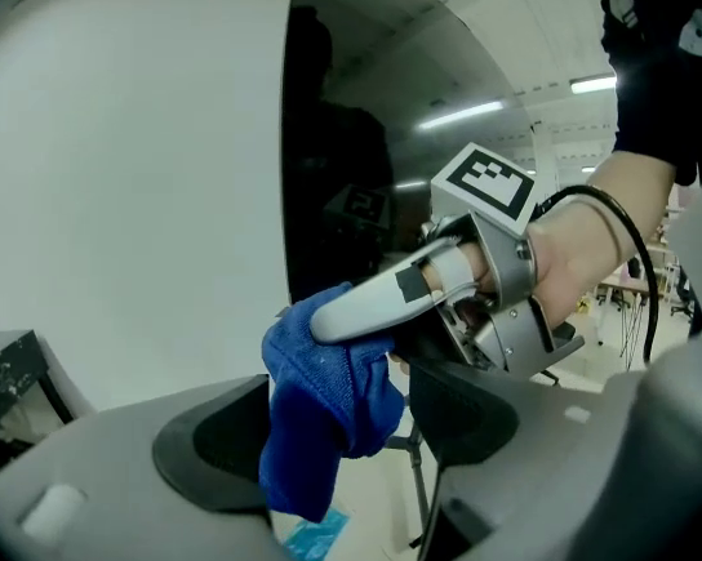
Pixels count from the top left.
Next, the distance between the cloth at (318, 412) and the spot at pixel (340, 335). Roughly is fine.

2 inches.

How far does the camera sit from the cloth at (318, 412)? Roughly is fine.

4 inches.

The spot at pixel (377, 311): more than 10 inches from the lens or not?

No.

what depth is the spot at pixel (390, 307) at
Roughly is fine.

5 inches.

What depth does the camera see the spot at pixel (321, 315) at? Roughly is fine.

5 inches.

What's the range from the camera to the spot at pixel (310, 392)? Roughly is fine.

4 inches.

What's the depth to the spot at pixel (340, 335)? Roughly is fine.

5 inches.

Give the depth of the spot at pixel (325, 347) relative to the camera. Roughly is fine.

5 inches.

